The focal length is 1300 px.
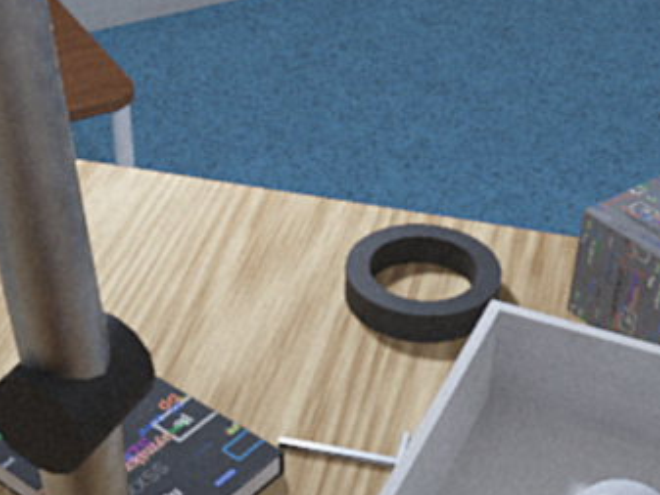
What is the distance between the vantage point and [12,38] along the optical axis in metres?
0.461

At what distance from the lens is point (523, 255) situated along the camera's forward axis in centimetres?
96.5

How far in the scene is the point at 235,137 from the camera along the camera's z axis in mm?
2713

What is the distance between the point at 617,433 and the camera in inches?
31.57

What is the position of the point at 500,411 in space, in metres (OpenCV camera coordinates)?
(0.107, 0.104, 0.820)

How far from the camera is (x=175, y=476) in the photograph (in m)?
0.744

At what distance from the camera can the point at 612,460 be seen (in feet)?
2.581

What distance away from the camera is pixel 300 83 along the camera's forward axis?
2.913m

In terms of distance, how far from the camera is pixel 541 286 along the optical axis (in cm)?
93.4

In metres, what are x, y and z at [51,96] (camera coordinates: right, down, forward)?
(-0.104, -0.056, 0.482)

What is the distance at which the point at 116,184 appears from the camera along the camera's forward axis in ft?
3.384
